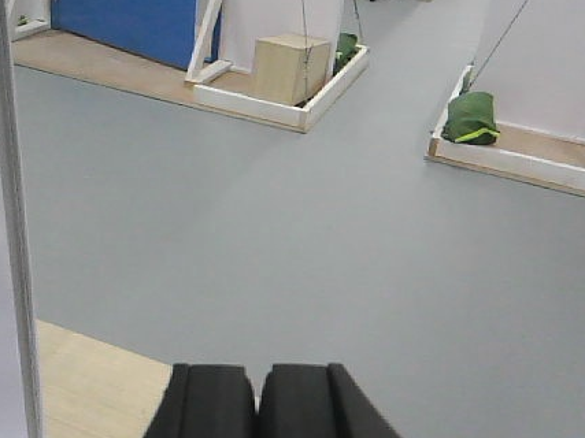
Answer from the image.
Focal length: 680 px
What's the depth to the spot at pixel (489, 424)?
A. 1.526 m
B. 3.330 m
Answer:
A
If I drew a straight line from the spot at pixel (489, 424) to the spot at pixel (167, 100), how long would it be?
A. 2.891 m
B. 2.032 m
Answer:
B
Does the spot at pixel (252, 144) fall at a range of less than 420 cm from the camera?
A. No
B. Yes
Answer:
B
